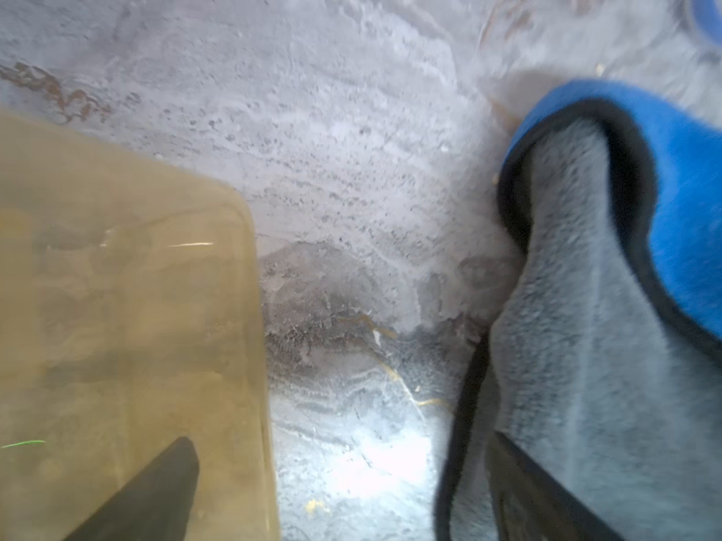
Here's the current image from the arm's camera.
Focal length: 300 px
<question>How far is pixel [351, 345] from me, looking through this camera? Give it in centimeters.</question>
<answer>Pixel [351, 345] sits about 14.2 cm away.</answer>
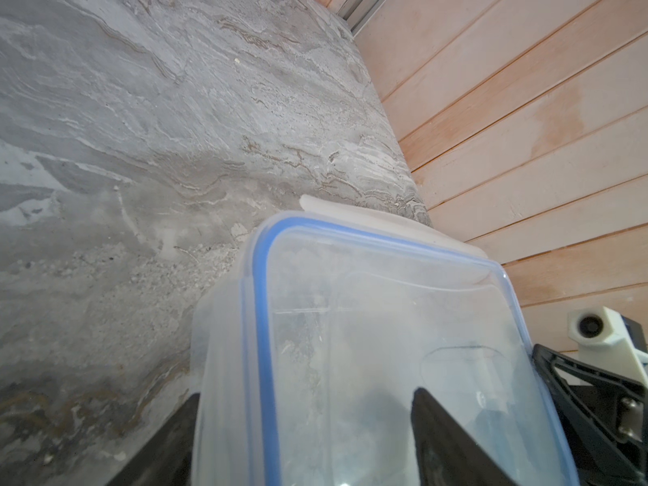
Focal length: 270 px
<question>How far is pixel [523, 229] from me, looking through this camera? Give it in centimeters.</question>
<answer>Pixel [523, 229] sits about 41.0 cm away.</answer>
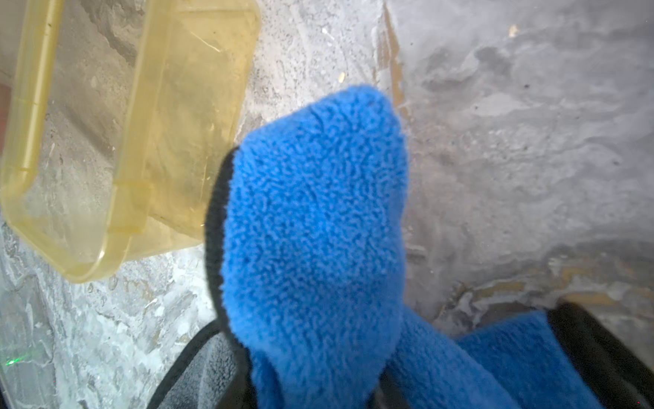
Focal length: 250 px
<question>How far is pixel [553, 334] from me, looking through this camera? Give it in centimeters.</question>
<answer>Pixel [553, 334] sits about 9.3 cm away.</answer>
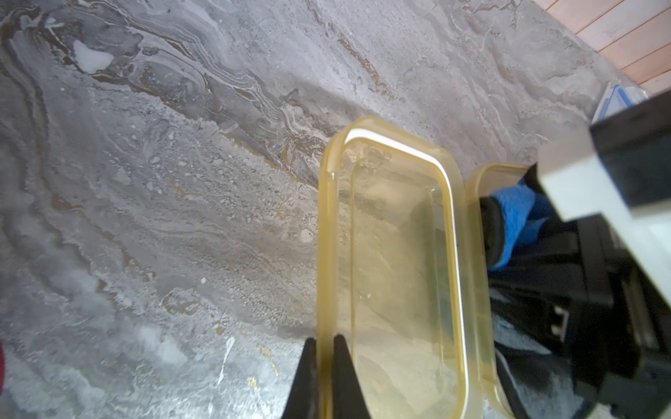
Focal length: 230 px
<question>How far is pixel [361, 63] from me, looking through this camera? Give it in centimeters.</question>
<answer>Pixel [361, 63] sits about 22.2 cm away.</answer>
